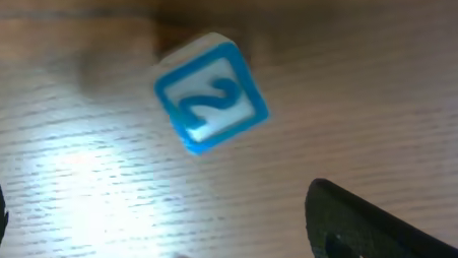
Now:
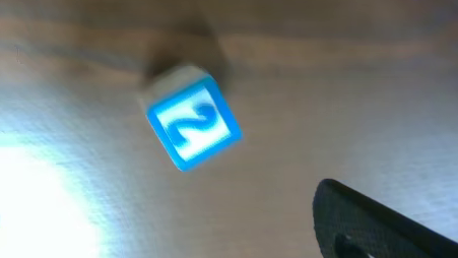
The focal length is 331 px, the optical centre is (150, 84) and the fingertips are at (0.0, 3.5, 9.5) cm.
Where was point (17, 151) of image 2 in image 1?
[65, 130]
